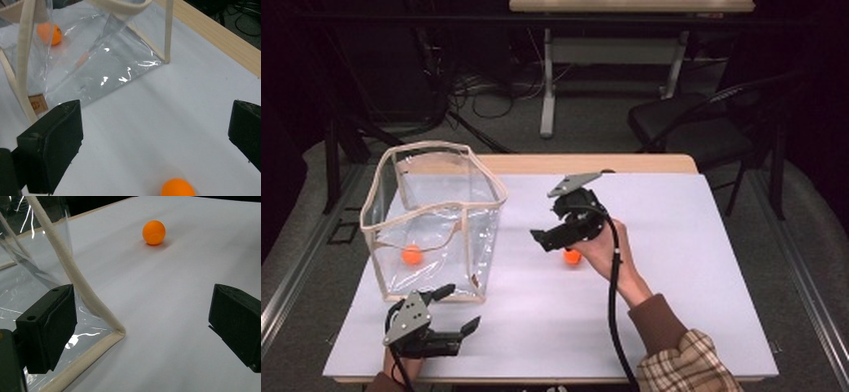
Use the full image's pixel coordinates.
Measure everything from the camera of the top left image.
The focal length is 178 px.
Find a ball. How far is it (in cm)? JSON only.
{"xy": [177, 187], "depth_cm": 19.0}
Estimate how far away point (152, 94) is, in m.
0.29
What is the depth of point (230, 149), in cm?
24.8
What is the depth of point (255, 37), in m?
1.36
